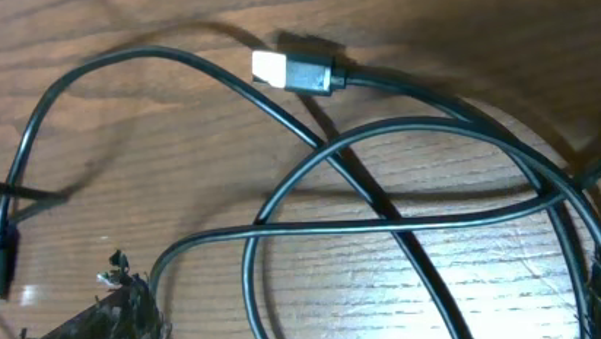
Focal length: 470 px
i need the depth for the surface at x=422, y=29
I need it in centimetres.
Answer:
15.6
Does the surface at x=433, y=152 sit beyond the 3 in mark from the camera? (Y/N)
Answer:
Y.
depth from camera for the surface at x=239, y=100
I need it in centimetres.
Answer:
19.4
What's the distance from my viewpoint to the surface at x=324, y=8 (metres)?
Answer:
0.172
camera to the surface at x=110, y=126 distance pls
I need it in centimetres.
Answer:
23.0
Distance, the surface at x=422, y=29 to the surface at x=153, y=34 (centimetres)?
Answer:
11.9
